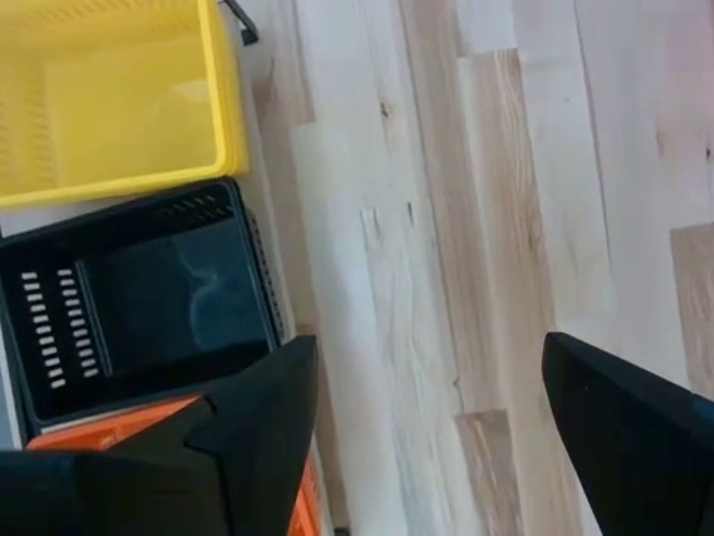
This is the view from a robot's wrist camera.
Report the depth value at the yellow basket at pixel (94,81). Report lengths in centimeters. about 32.0 cm
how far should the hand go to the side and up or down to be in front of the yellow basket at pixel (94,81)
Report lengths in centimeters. left by 20.6 cm, then up by 6.7 cm
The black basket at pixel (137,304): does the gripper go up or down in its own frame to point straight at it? down
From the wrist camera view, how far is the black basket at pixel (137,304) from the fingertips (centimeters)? about 29.3 cm
